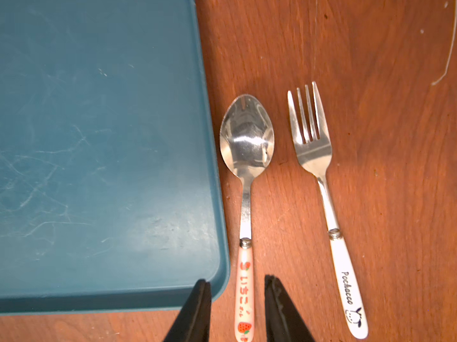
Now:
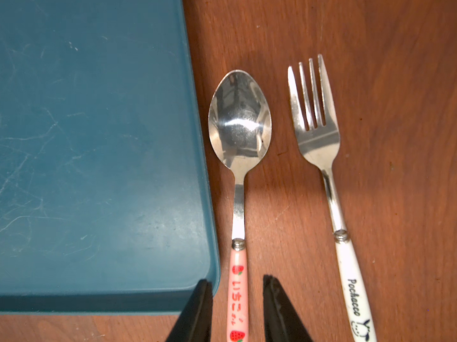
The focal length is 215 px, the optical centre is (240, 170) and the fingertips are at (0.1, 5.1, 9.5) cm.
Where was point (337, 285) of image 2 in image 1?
[332, 278]
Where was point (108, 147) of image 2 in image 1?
[130, 158]
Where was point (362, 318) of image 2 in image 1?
[354, 306]
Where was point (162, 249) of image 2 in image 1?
[176, 249]
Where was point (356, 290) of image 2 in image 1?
[348, 281]
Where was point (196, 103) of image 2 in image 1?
[210, 121]
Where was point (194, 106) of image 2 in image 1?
[208, 123]
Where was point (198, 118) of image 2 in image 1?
[212, 134]
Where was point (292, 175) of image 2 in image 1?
[292, 182]
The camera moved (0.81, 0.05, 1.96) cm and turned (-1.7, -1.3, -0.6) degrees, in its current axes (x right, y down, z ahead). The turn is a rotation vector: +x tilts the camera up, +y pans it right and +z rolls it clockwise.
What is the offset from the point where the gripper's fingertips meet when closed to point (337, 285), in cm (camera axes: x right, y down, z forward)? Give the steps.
In image 1: (332, 278)
Lens distortion: small
Without the rotation = (332, 278) rotated by (1.7, 1.3, 0.6) degrees = (335, 272)
Disparity in y = 272 - 285 = -13 px
Pixels from centre = 272 - 170 = 102 px
Depth = (focal length × move down - pixels from centre × move ahead) / disparity = (215 × 0.05 - 102 × 1.96) / (-13) = (10.75 - 199.92) / (-13) = -189.17 / (-13) = 14.6 cm
Right of the camera ≈ 6.6 cm
Down from the camera ≈ 7.2 cm
Offset = (right, down, depth) - fingertips = (6.6, 7.2, 14.6) - (0.1, 5.1, 9.5) = (6.5, 2.1, 5.1) cm
Between the fingers? no
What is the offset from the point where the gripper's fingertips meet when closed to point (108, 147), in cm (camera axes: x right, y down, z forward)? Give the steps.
In image 1: (130, 158)
Lens distortion: small
Without the rotation = (130, 158) rotated by (1.7, 1.3, 0.6) degrees = (136, 151)
Disparity in x = 136 - 108 = 28 px
Pixels from centre = 136 - 240 = -104 px
Depth = (focal length × move right - pixels from centre × move ahead) / disparity = (215 × 0.81 - (-104) × 1.96) / 28 = (174.15 - (-203.84)) / 28 = 377.99 / 28 = 13.5 cm
Right of the camera = (x - centre x) × depth / focal length = (108 - 240) × 13.5 / 215 = -8.3 cm
Down from the camera = (y - centre y) × depth / focal length = (147 - 170) × 13.5 / 215 = -1.4 cm
Offset = (right, down, depth) - fingertips = (-8.3, -1.4, 13.5) - (0.1, 5.1, 9.5) = (-8.4, -6.5, 4.0) cm
Between the fingers? no
